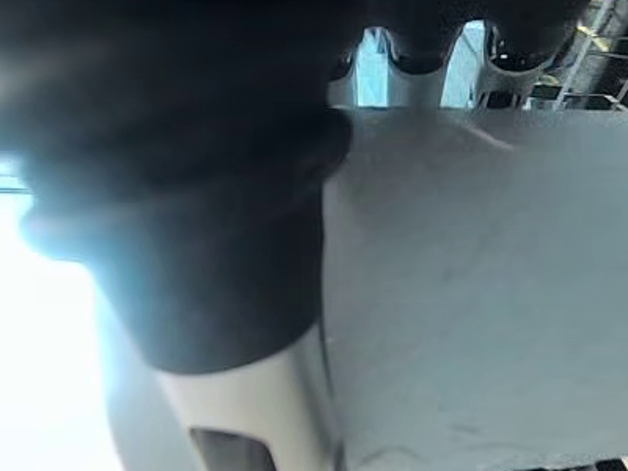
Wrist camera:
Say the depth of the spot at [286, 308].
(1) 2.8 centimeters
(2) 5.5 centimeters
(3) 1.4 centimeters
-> (2)
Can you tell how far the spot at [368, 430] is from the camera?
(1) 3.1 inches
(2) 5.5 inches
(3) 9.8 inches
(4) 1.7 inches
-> (1)
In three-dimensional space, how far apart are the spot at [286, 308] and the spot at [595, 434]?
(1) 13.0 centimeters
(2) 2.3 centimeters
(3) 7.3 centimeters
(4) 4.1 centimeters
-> (3)
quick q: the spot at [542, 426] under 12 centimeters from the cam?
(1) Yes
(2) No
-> (1)
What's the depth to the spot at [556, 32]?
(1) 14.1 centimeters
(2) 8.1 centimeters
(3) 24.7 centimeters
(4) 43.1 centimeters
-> (2)
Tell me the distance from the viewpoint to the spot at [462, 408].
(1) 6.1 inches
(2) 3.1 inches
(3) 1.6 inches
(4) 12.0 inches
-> (2)
